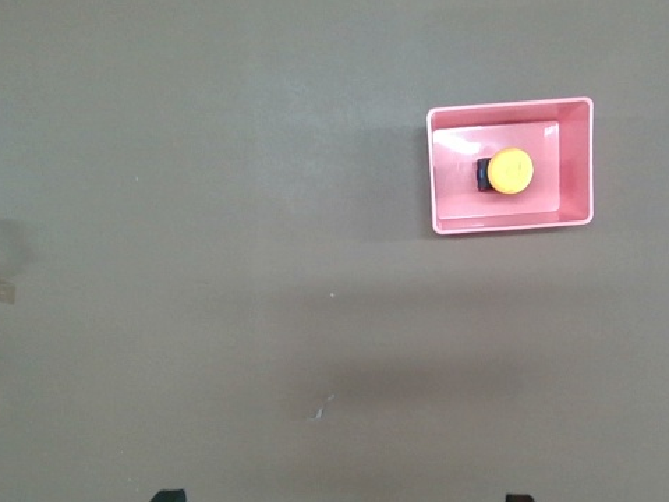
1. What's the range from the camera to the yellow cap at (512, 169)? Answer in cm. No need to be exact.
46 centimetres from the camera.
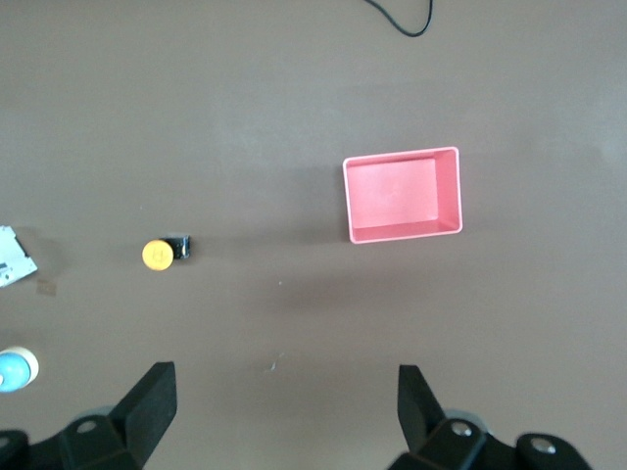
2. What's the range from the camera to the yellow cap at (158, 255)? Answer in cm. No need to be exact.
48 centimetres from the camera.
